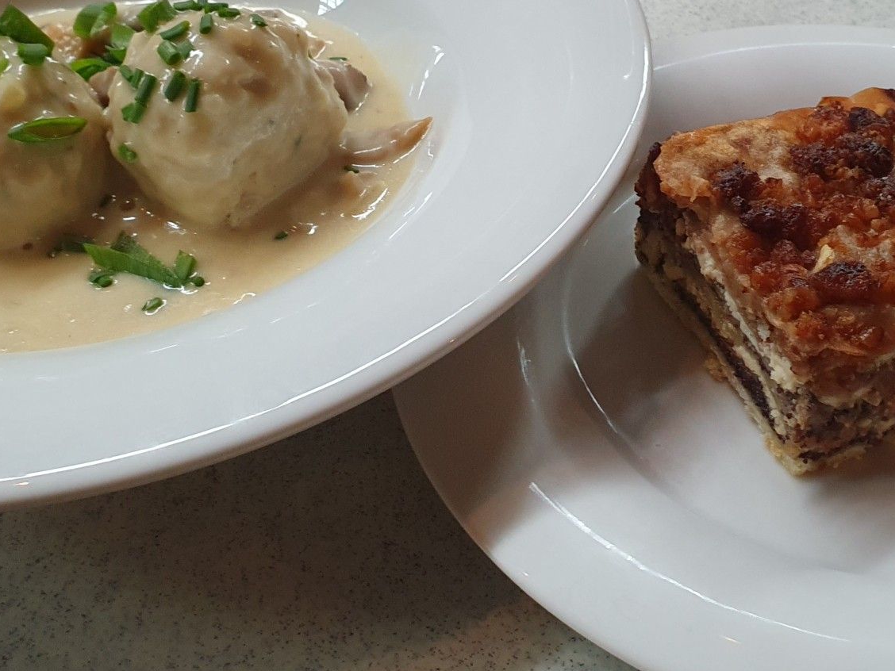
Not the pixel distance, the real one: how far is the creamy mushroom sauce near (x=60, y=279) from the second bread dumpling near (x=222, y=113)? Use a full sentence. The segment joining the creamy mushroom sauce near (x=60, y=279) and the second bread dumpling near (x=222, y=113) has a length of 0.055 m.
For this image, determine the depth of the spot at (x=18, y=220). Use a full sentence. The camera's distance to the spot at (x=18, y=220) comes out to 0.355 m.
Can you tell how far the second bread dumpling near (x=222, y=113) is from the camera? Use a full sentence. From where the picture was taken, the second bread dumpling near (x=222, y=113) is about 0.349 m away.
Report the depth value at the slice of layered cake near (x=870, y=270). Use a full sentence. The distance from the camera to the slice of layered cake near (x=870, y=270) is 0.326 m.
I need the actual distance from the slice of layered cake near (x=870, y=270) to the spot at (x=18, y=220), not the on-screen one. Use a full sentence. The 3D distance between the slice of layered cake near (x=870, y=270) and the spot at (x=18, y=220) comes to 0.197 m.
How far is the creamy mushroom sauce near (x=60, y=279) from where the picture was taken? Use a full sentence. The estimated depth of the creamy mushroom sauce near (x=60, y=279) from the camera is 0.352 m.
